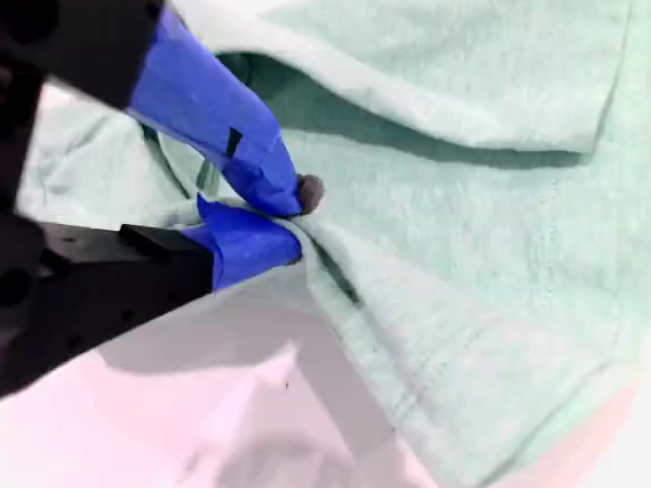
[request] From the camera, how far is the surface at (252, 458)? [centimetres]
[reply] 18.3 cm.
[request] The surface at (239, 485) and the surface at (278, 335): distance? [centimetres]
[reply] 6.0 cm.
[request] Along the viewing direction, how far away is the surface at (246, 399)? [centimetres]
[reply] 19.0 cm.
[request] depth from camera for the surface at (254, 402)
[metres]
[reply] 0.188 m.
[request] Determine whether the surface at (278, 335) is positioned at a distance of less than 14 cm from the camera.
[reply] No.
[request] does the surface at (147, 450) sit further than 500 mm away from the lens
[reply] No.
